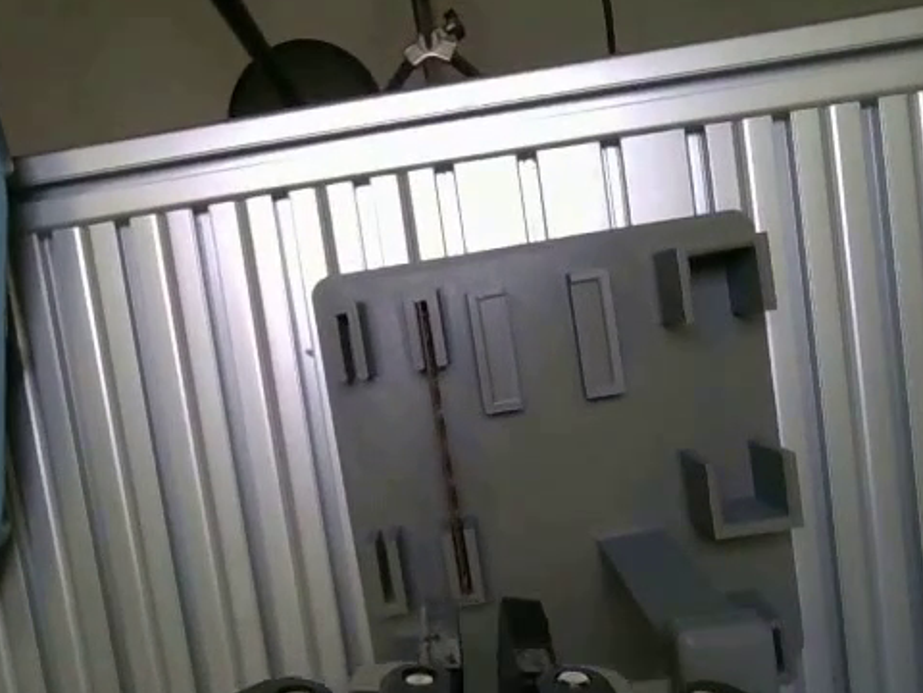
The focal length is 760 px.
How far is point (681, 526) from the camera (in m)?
0.36
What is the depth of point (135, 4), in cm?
113.0
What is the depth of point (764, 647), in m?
0.23
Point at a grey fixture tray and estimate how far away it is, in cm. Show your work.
Position in the image: (629, 478)
Edge pixels: (350, 515), (782, 449)
Span in the image = √((782 − 350)² + (515 − 449)²) = 437 px
Real span ≈ 19.9 cm
Distance from the camera = focal length × real span ÷ span in the image = 760 × 19.9 ÷ 437 = 34.6 cm
